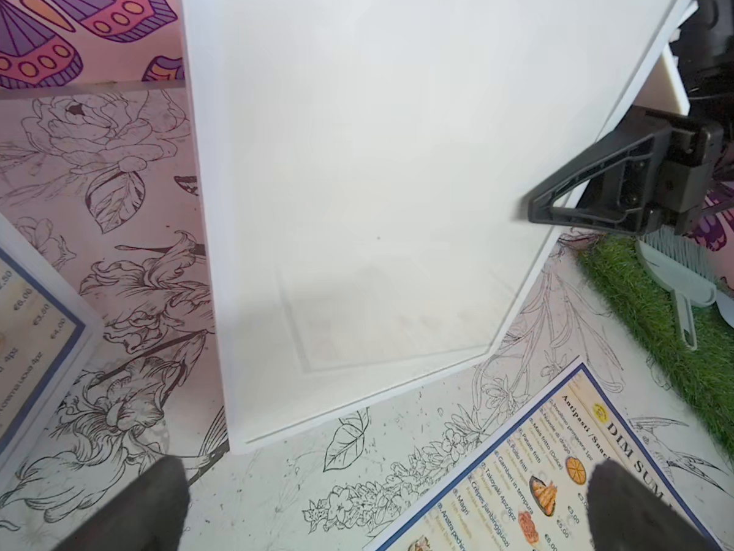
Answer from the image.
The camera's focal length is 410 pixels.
[request] Is the target, the white board at pixel (x=424, y=37), left or right of where the fingers are? Answer in JSON.
[reply] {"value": "right"}
[request] How far is the white board at pixel (x=424, y=37) in front of your fingers, counting only the direction they point? [cm] Answer in JSON.
[reply] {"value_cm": 10.8}
